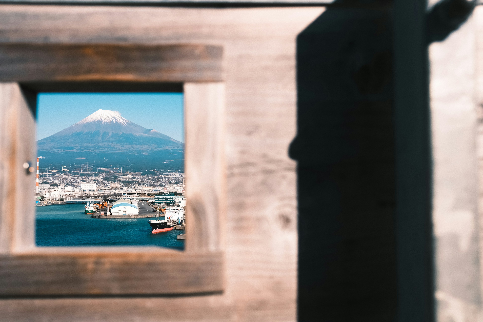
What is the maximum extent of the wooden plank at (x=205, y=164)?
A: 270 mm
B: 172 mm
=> A
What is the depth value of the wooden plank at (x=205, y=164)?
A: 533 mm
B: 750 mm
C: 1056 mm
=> A
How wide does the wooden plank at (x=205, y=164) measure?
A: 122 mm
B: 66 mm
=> B
